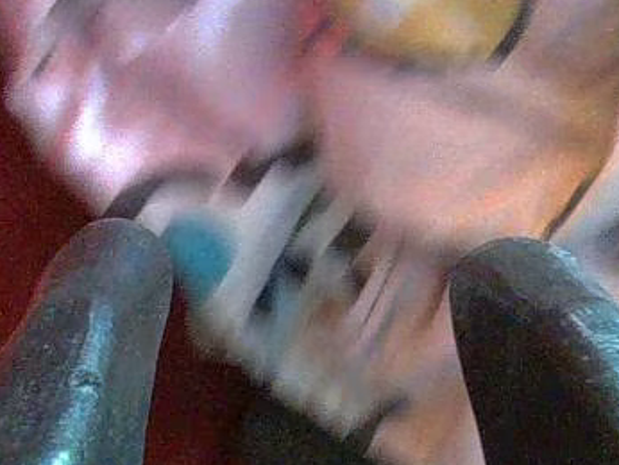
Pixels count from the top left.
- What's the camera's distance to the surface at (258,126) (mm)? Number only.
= 216
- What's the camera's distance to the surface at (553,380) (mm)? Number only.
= 73
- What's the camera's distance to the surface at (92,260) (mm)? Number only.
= 86
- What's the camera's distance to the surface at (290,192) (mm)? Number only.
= 217
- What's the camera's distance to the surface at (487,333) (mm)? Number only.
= 93
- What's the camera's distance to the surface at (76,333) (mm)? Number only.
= 67
